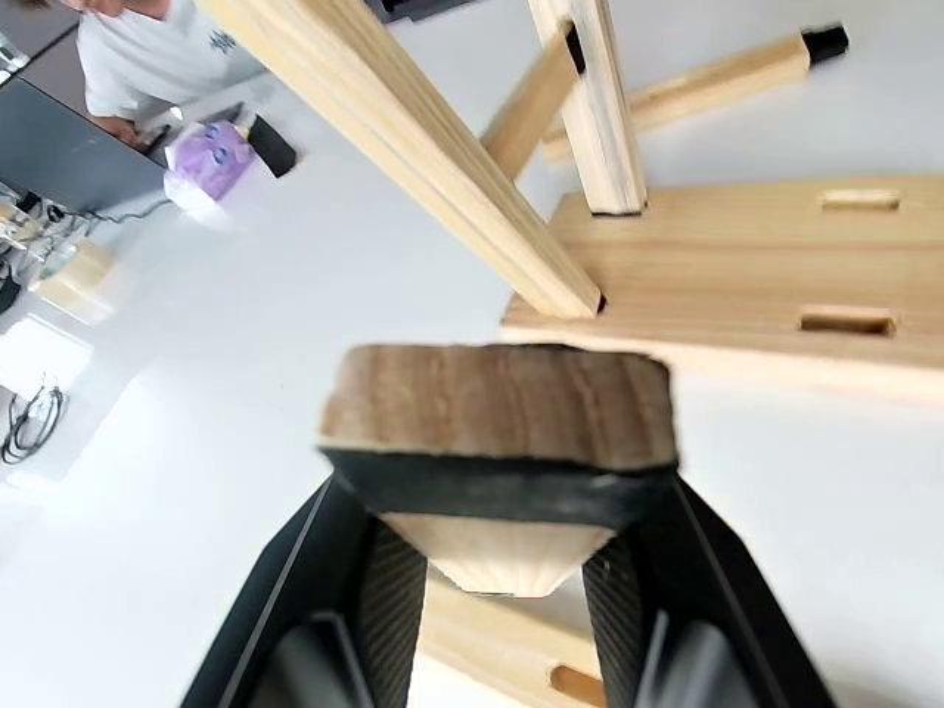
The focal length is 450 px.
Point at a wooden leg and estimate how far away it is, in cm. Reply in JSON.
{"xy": [326, 47], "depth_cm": 13.8}
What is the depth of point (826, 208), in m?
0.254
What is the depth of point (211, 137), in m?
0.663
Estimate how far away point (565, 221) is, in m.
0.328
